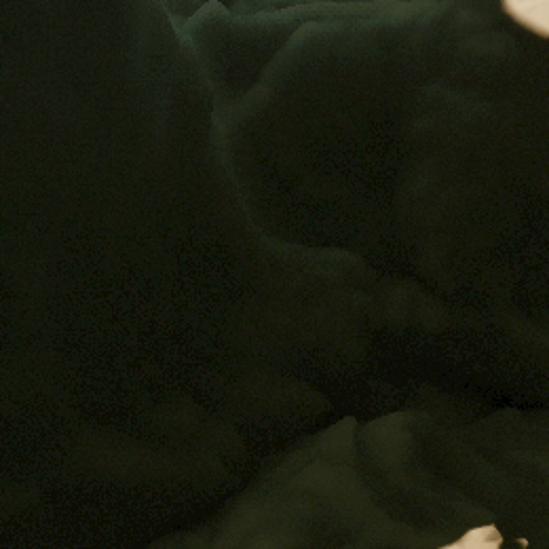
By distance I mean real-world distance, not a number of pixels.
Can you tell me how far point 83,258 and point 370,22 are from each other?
15.6 metres

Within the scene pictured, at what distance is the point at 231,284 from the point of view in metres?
20.4

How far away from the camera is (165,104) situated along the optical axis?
20.2m

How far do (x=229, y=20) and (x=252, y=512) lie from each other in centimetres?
2123

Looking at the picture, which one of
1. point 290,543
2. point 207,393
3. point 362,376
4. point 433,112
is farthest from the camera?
point 433,112

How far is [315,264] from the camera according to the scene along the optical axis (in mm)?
22499

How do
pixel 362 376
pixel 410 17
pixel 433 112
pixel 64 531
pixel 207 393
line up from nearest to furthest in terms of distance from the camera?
pixel 64 531 < pixel 207 393 < pixel 362 376 < pixel 433 112 < pixel 410 17

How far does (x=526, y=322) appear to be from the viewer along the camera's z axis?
851 inches

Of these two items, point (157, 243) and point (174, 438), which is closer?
point (174, 438)

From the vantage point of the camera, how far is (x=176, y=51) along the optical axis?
20536mm

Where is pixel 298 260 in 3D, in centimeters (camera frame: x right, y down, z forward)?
(91, -30, 2253)

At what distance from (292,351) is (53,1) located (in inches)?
373

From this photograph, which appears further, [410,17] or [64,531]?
[410,17]

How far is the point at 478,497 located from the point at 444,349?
867 cm

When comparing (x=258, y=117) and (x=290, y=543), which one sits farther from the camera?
(x=258, y=117)

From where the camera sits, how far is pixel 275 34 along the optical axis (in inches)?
1144

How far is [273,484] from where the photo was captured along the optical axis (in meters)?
15.4

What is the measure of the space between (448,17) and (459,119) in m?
4.87

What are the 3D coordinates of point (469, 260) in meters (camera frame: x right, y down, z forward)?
(6.50, -0.45, 22.22)

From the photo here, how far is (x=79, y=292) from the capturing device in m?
17.4

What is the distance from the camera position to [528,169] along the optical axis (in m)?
22.1

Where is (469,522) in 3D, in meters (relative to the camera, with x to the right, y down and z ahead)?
(3.76, 4.81, 12.16)

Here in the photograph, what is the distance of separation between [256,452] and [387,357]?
663 centimetres
